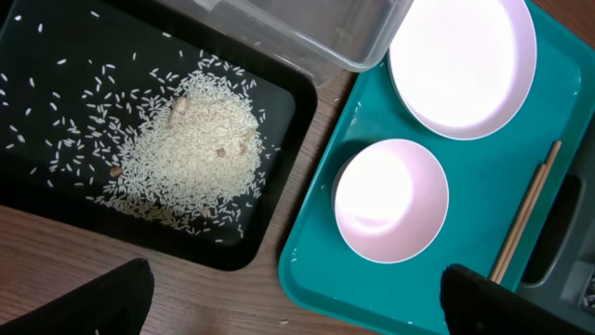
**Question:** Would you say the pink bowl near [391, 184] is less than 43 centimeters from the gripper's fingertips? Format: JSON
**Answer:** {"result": true}

